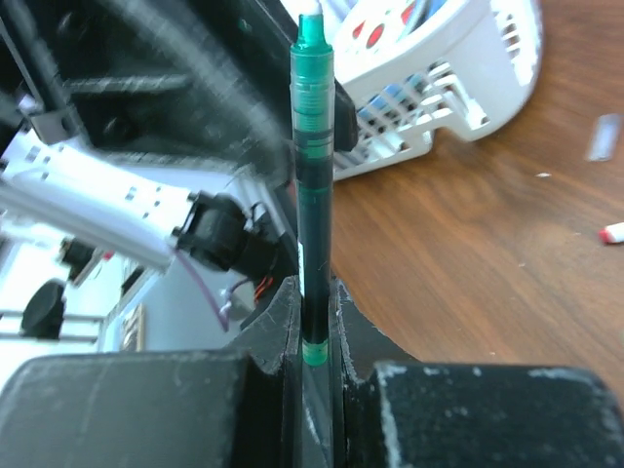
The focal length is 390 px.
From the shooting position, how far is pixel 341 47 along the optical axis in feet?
1.88

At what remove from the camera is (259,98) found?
0.09m

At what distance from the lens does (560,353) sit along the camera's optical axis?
0.28m

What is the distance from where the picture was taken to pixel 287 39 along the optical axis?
0.322 ft

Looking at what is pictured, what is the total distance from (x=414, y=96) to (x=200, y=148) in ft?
0.94

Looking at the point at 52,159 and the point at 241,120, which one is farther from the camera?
the point at 52,159

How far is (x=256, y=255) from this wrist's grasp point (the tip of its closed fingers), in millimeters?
378

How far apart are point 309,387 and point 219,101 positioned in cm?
37.3

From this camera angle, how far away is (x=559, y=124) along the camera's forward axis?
355 millimetres

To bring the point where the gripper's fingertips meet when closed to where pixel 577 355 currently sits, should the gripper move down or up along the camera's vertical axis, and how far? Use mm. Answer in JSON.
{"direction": "down", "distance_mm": 64}

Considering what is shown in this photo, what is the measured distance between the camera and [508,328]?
0.31 meters

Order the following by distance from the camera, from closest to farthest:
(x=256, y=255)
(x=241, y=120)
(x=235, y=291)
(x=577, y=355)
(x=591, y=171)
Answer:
1. (x=241, y=120)
2. (x=577, y=355)
3. (x=591, y=171)
4. (x=256, y=255)
5. (x=235, y=291)

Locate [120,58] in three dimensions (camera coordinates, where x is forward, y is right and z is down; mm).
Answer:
(114, -60, -55)

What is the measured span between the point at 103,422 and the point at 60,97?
12.8cm

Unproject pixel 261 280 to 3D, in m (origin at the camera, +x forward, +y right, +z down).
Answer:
(0.543, -0.082, 0.057)

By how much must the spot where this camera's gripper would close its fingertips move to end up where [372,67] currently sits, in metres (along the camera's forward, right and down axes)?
(0.162, 0.045, -0.158)

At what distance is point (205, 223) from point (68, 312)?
7.038 ft

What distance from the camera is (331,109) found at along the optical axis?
0.281ft

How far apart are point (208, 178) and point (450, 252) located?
54.6cm

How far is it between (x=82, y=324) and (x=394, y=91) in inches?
97.37

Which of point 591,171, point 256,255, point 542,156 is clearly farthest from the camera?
point 256,255

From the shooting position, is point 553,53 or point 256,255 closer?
point 553,53

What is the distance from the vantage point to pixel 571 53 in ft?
1.24

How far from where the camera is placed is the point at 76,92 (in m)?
0.12

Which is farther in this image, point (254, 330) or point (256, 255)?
point (256, 255)

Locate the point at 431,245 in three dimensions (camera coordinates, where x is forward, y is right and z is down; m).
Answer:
(0.395, 0.115, 0.005)

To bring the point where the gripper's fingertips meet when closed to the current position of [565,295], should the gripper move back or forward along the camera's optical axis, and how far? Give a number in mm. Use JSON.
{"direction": "forward", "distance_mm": 141}
